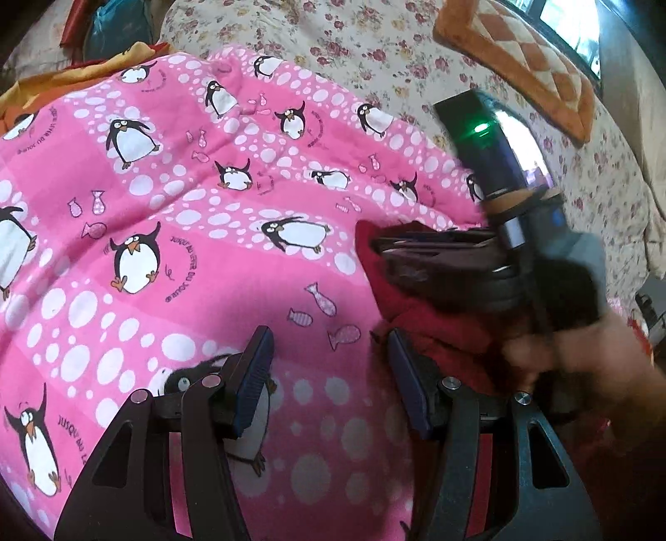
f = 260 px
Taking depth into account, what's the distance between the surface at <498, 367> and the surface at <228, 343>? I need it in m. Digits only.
0.154

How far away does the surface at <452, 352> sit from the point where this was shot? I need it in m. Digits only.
0.132

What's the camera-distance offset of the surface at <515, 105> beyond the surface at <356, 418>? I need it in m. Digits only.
0.189

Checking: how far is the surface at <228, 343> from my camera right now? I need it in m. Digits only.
0.116

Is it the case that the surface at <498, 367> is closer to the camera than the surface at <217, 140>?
Yes

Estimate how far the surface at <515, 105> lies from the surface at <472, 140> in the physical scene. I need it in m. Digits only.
0.418

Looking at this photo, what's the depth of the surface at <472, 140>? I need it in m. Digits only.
0.095

